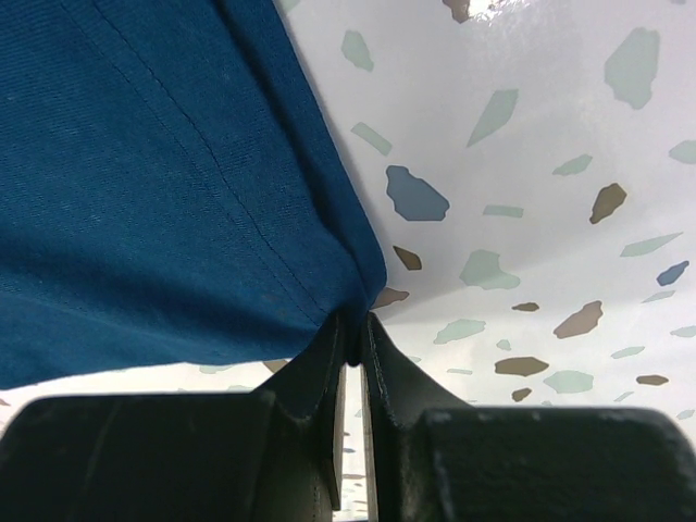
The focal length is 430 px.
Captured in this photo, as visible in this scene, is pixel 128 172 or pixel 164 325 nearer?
pixel 128 172

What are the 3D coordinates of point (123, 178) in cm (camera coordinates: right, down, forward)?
(-5.9, -2.3, 10.8)

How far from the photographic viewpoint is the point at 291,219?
114mm

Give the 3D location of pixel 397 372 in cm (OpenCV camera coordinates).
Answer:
(0.9, 2.2, 9.0)

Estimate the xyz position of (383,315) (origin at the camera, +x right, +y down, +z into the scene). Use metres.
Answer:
(0.009, 0.017, 0.150)

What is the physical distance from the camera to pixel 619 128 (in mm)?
94

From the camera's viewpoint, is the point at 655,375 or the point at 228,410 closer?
the point at 228,410

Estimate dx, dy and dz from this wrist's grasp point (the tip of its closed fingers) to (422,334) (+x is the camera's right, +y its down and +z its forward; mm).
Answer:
(26, 7, 9)

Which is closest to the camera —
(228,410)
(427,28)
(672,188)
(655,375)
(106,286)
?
(228,410)

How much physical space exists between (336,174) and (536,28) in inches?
2.02

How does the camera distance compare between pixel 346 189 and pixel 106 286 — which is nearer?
pixel 346 189

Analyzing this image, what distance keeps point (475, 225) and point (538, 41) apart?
0.158ft

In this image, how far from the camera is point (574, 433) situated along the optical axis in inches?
1.25

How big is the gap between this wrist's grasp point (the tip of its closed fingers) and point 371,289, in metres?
0.020

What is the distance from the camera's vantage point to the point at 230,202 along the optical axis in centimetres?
11.2

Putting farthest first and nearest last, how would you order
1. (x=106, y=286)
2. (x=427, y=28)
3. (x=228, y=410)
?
(x=106, y=286) → (x=427, y=28) → (x=228, y=410)

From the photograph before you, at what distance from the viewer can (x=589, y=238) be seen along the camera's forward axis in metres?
0.119

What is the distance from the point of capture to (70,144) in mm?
101

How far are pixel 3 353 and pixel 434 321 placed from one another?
16.9 cm

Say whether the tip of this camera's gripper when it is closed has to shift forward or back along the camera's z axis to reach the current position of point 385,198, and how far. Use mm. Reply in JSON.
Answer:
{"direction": "back", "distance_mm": 38}

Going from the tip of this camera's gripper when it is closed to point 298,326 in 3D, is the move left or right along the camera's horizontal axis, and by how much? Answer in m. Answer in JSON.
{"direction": "left", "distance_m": 0.019}

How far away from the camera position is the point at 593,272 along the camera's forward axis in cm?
13.0

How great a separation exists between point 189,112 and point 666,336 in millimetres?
171

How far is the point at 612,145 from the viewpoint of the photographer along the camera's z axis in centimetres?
9.7

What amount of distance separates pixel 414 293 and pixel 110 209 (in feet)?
0.304

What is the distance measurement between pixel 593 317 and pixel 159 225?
0.143 metres

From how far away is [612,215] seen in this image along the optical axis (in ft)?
0.370
